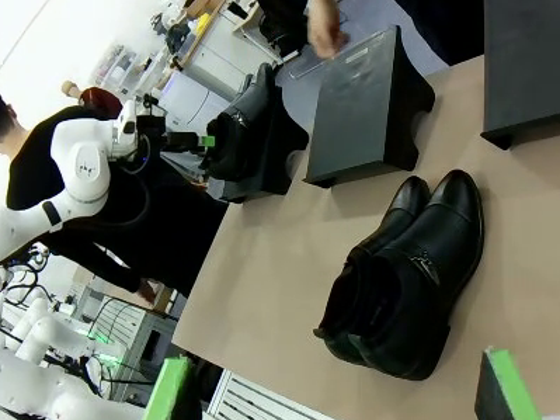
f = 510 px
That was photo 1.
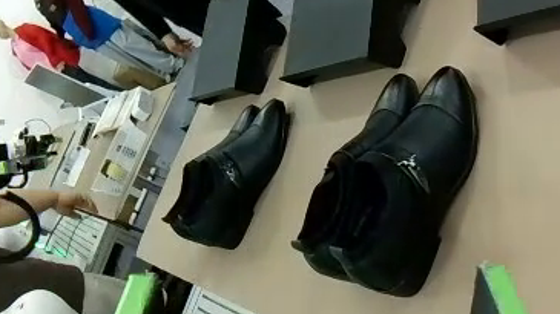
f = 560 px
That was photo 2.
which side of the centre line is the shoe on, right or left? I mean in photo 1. right
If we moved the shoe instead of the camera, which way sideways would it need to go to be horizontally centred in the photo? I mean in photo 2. left
